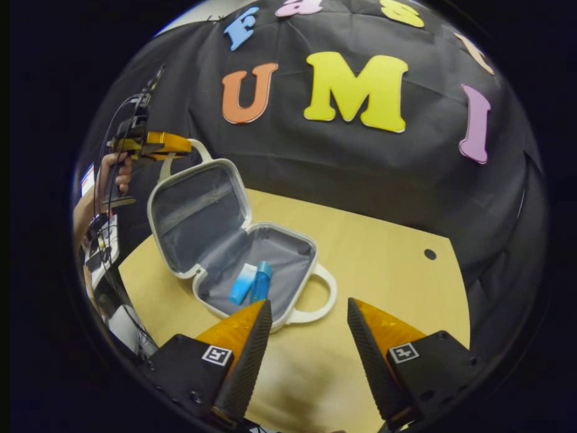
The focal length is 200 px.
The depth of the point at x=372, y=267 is 50.8 cm.
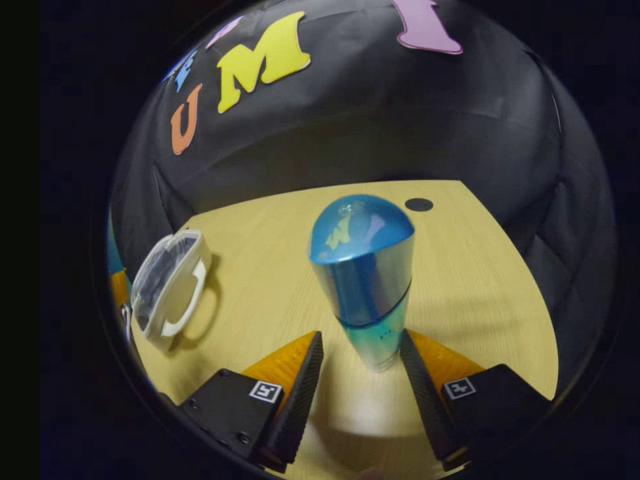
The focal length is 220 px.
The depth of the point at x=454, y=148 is 45.4 cm.
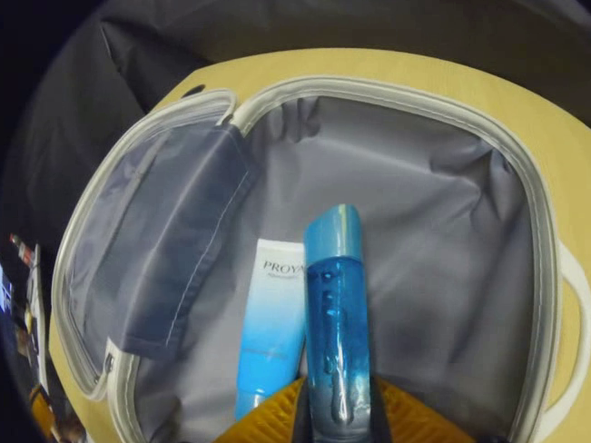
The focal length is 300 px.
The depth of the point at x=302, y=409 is 9.6 cm.
